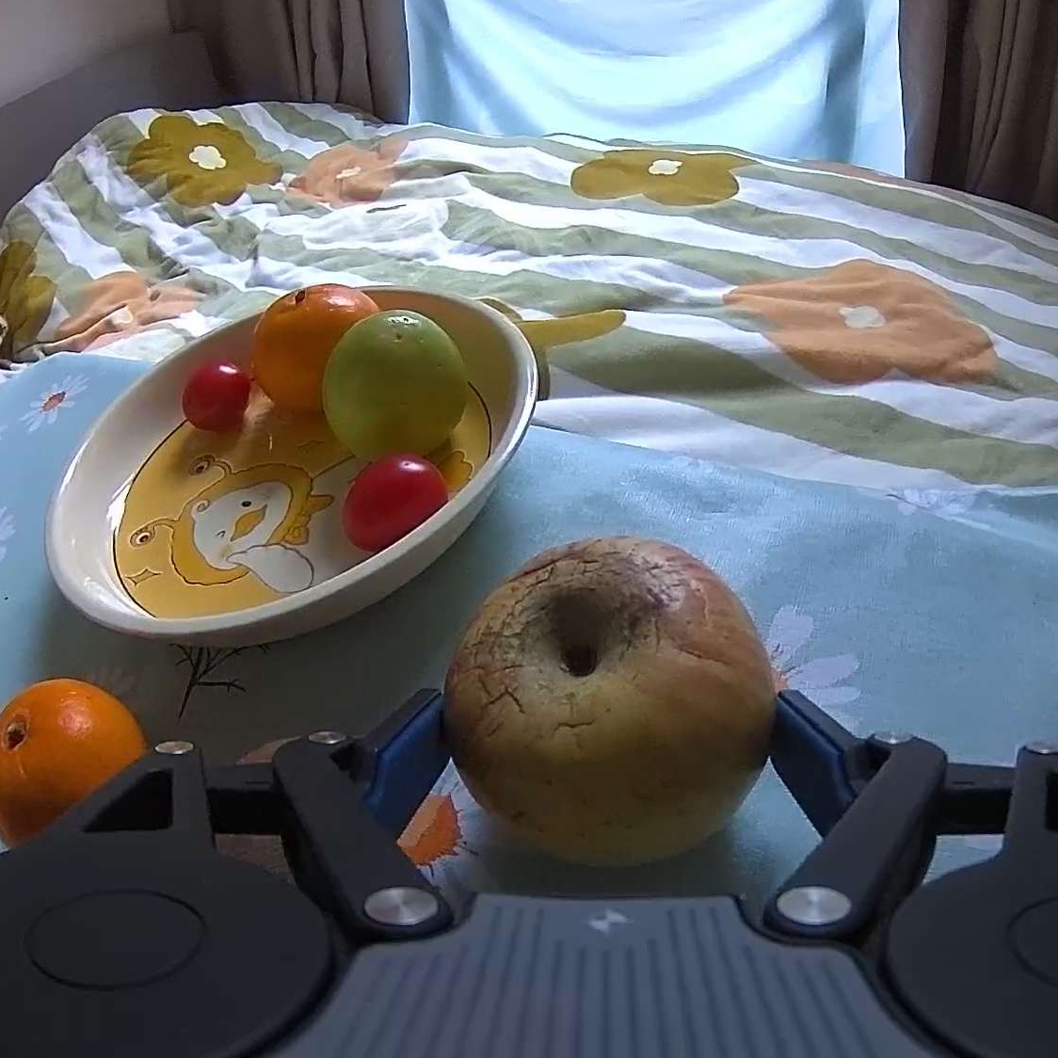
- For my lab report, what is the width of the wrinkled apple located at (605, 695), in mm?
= 60
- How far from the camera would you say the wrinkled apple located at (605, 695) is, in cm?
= 11.3
